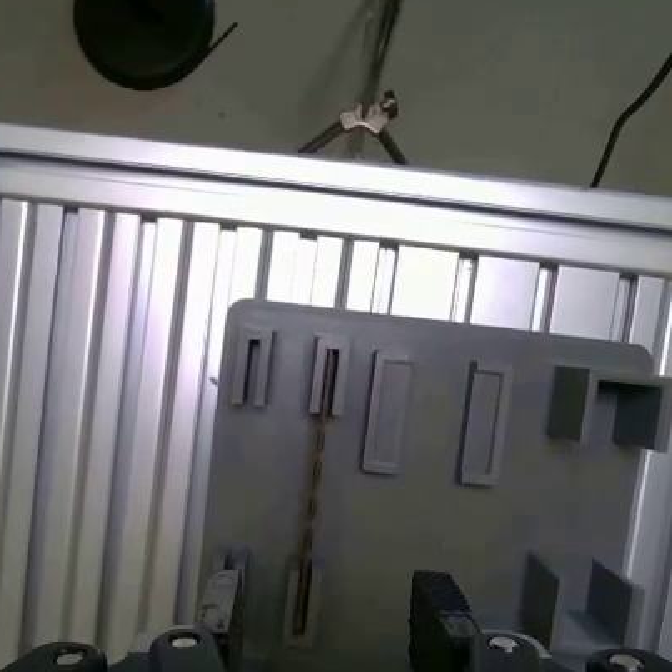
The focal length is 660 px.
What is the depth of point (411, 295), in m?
0.323
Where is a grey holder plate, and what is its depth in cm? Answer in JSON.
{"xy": [484, 444], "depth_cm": 31.2}
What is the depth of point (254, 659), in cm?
33.0
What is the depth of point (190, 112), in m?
1.110
